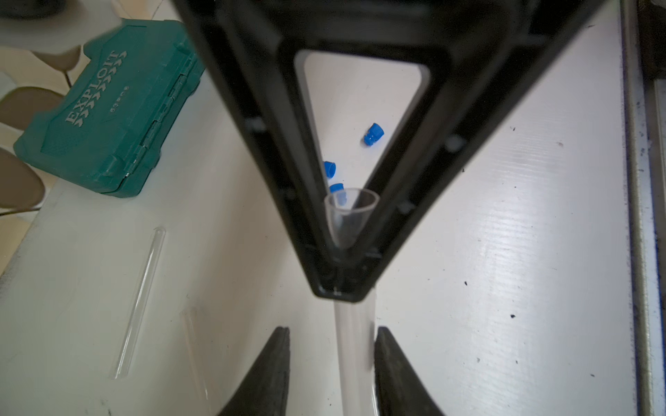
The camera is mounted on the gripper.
i need the depth for the point at (x=321, y=384) Answer: 206 mm.
What's the depth of the point at (x=150, y=86) in this frame? Answer: 301 mm.
How far is the point at (x=543, y=287) to the point at (x=321, y=384)? Answer: 205 mm.
Farther one, the point at (x=118, y=242) or the point at (x=543, y=287)? Answer: The point at (x=118, y=242).
I need to know which is nearer the camera, the point at (x=487, y=381) or the point at (x=147, y=84). Answer: The point at (x=487, y=381).
Estimate depth: the point at (x=370, y=366). Answer: 88 mm.
